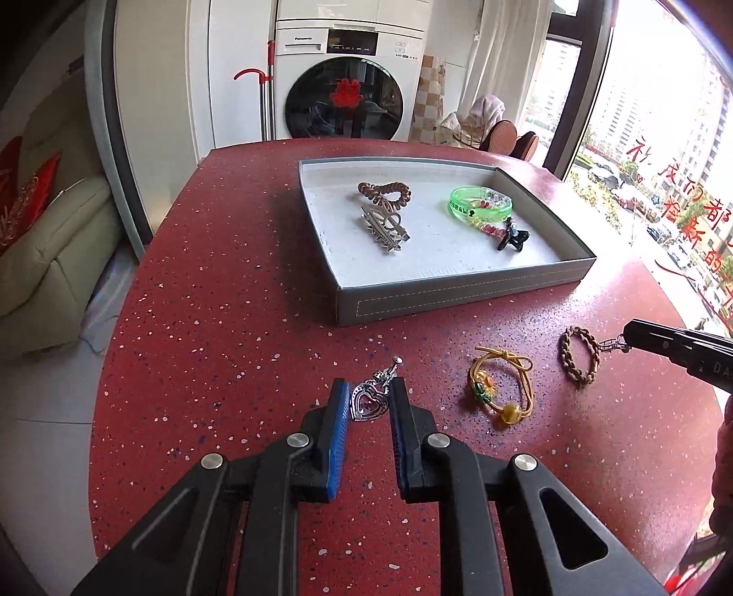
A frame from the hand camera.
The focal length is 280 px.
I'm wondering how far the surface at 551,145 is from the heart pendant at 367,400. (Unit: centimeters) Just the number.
126.0
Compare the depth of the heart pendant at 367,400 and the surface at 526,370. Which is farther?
surface at 526,370
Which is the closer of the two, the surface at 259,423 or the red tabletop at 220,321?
surface at 259,423
